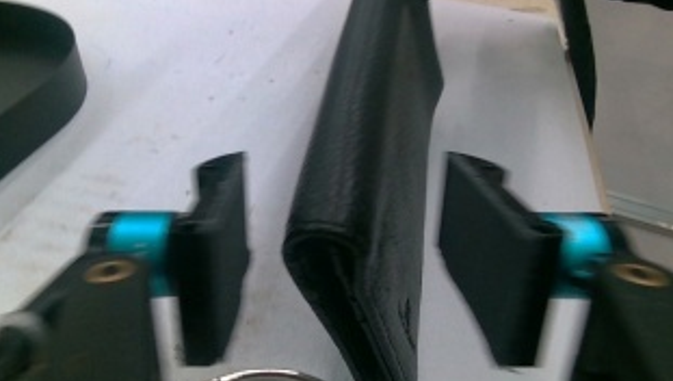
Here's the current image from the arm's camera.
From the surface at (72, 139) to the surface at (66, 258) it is 83 mm.
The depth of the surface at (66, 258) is 188 mm.
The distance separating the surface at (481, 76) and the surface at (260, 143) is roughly 170 mm.
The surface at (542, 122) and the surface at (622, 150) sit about 1250 mm from each other.
